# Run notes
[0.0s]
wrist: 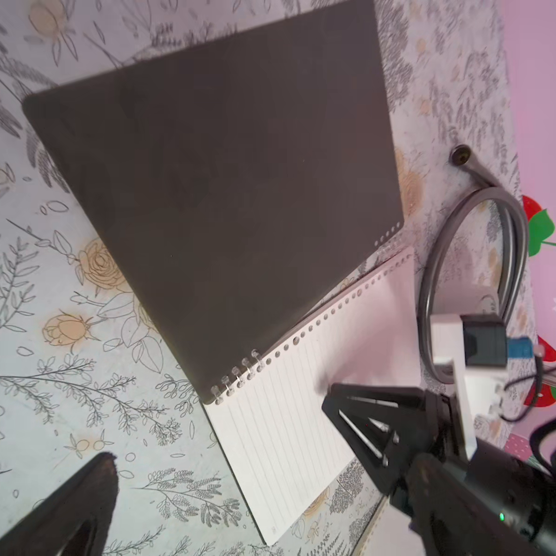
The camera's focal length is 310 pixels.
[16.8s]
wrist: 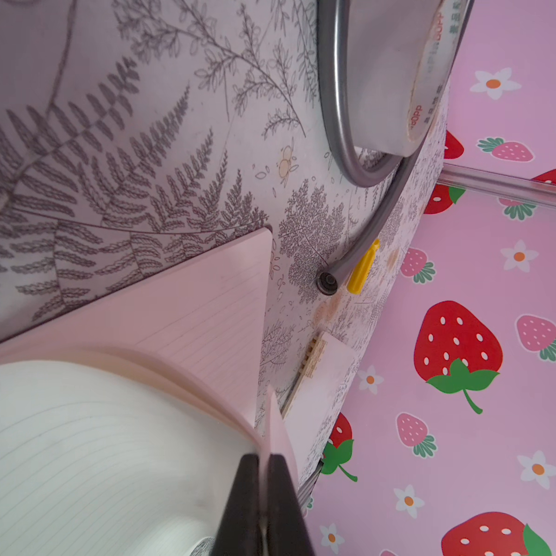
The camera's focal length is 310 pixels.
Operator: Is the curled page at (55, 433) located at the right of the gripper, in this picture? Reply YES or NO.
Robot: NO
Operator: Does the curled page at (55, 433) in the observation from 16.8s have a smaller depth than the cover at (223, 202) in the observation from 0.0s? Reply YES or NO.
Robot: YES
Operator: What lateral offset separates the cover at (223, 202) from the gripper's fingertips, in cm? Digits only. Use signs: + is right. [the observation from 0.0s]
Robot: -3.2
